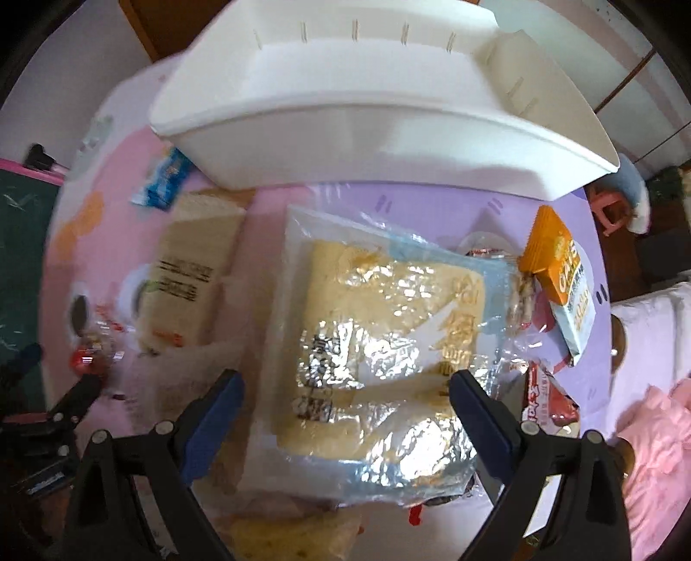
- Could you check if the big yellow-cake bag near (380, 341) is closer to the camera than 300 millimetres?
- yes
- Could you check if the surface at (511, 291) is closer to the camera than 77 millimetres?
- no
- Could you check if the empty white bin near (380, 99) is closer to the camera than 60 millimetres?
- no
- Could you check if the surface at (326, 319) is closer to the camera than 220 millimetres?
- yes
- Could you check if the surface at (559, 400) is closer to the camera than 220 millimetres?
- yes
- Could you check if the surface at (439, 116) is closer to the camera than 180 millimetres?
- yes
